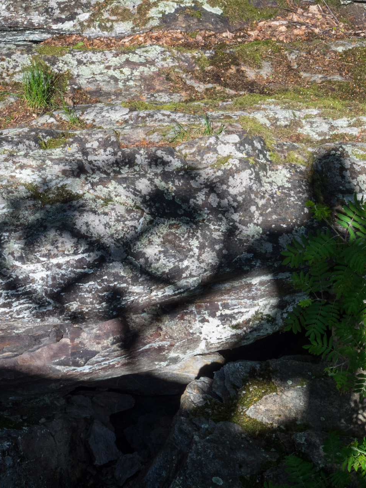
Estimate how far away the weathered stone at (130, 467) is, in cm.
432.4
